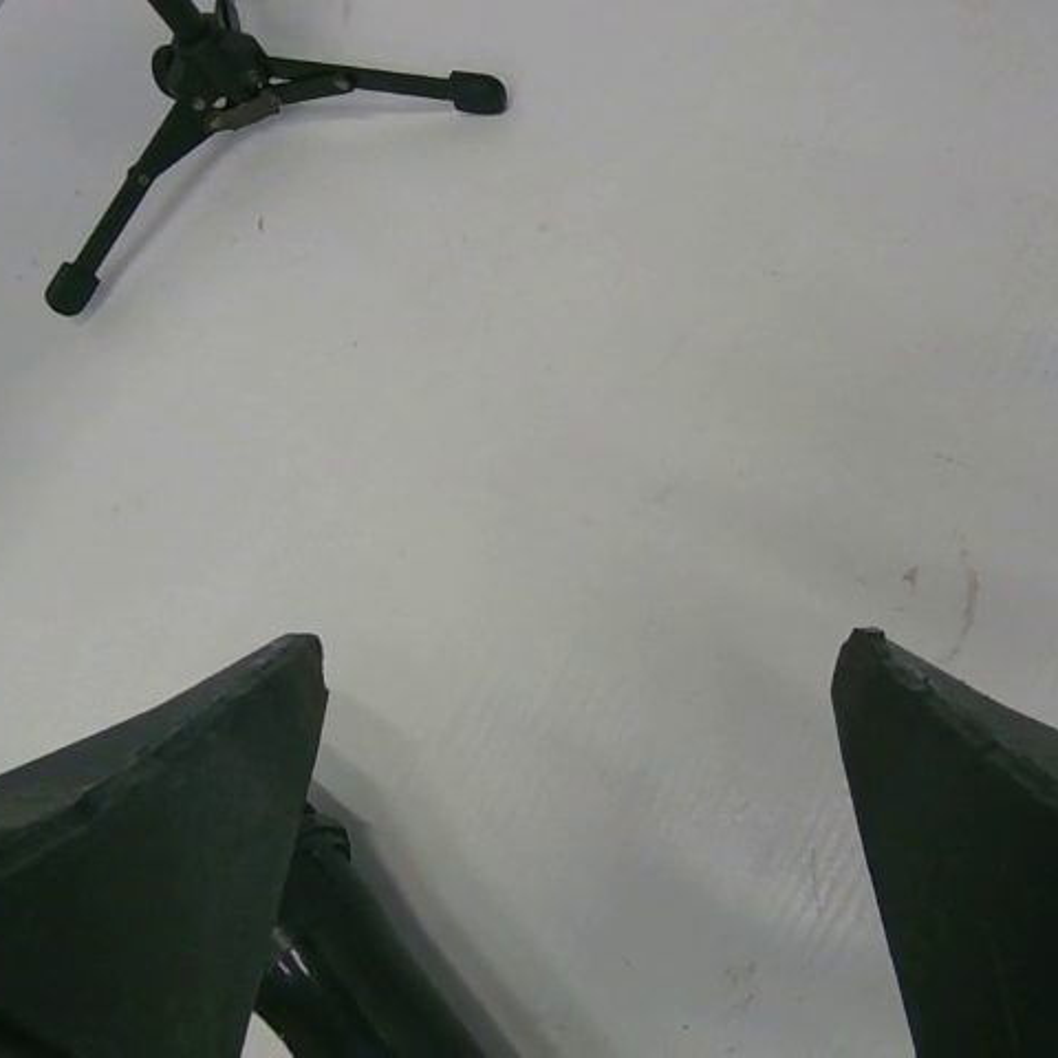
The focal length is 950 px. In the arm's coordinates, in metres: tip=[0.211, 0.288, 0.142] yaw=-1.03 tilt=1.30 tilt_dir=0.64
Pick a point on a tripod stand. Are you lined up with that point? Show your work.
Tripod stand: at (225, 82)
Spot straight below the gripper: (745, 772)
Offset right in the picture ≈ -0.190 m
Offset up in the picture ≈ 0.286 m
Picture right, in the arm's axes = (cos(yaw), sin(yaw)) = (cos(-1.03), sin(-1.03)) = (0.515, -0.857)
Picture up, in the arm's axes = (-sin(yaw), cos(yaw)) = (0.857, 0.515)
Move = offset right × picture right + offset up × picture up = -0.190 × (0.515, -0.857) + 0.286 × (0.857, 0.515) = (0.147, 0.310) m
Target = tip + move = (0.211, 0.288) + (0.147, 0.310) = (0.358, 0.598) m
Length of the move = √(0.147² + 0.310²) = 0.343 m
Lined up (within 0.02 m)? 0.343 ≥ 0.02, so no
